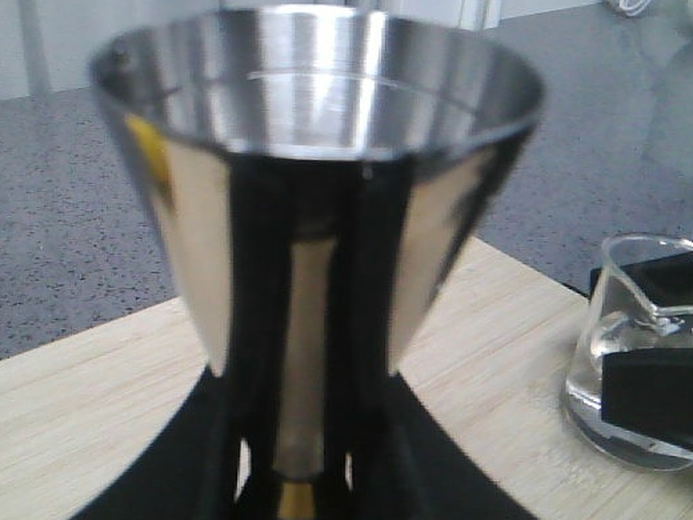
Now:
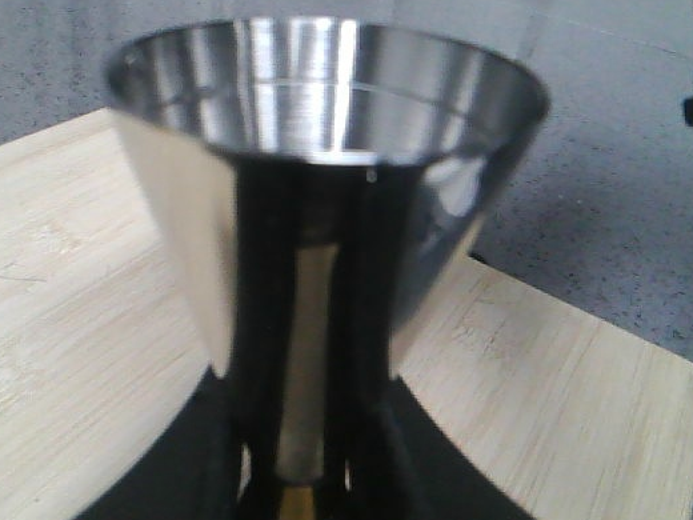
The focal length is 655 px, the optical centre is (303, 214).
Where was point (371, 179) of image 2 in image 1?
moved
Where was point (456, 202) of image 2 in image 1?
moved
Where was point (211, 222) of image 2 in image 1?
moved
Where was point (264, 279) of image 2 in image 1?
moved
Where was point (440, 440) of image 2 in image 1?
on the gripper
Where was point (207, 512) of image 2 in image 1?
on the gripper
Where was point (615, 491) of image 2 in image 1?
out of view
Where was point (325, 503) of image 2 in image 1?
on the gripper
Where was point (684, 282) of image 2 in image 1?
out of view
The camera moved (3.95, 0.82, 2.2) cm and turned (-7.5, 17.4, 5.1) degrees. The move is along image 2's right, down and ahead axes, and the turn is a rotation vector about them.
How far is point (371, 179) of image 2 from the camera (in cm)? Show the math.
In image 1: it moved, so can't triangulate
Estimated depth ~ 7.0 cm
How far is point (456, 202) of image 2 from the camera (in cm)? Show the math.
In image 1: it moved, so can't triangulate
Estimated depth ~ 12.6 cm
